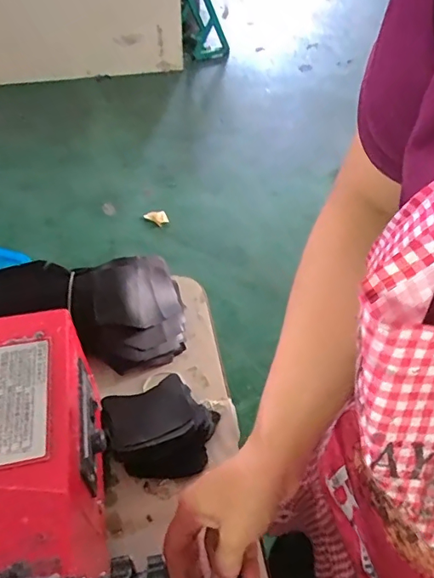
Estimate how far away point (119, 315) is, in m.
0.554
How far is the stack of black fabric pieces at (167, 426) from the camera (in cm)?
53.9
